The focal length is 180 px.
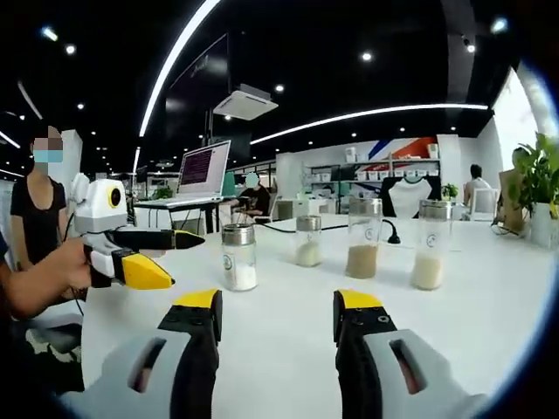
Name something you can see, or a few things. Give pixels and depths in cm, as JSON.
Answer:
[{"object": "desk", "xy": [288, 349], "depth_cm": 12.2}]

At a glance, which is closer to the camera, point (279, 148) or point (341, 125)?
point (341, 125)

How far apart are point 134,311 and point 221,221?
2112 mm

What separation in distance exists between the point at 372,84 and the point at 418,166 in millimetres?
2428

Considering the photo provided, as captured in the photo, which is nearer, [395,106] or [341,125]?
[395,106]

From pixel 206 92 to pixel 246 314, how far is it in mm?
761

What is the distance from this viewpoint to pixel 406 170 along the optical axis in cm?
380.7

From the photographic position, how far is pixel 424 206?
0.183 metres

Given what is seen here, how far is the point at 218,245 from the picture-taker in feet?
1.499

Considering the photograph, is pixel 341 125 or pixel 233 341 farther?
pixel 341 125

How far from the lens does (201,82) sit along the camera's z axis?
1.988 ft

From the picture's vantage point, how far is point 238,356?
4.43 inches

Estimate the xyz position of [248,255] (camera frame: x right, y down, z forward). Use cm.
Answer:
(-3.6, 5.7, 22.4)

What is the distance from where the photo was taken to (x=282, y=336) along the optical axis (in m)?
0.141

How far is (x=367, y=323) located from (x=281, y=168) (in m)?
5.838

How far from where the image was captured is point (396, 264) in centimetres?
27.6

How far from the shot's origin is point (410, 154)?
12.435ft

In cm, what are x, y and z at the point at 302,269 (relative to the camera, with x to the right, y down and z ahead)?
(4.4, 10.3, 30.4)
